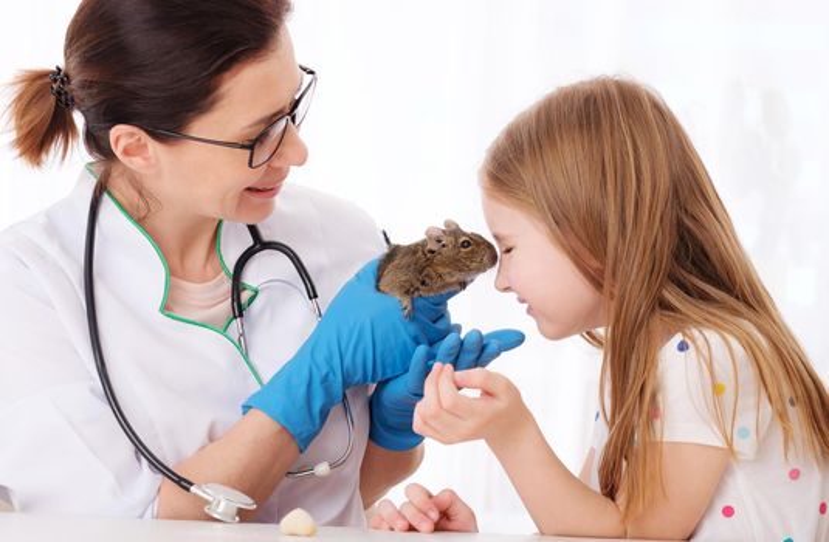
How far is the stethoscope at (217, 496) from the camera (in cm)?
154.1
